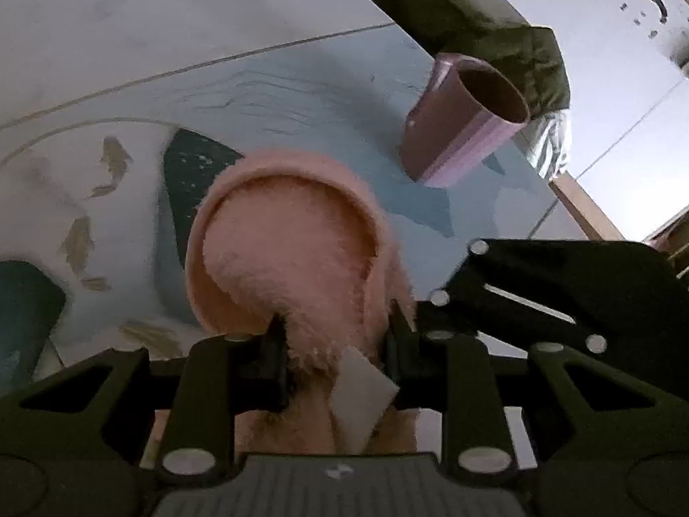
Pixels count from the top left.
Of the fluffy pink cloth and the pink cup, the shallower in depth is the fluffy pink cloth.
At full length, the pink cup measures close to 0.116 m.
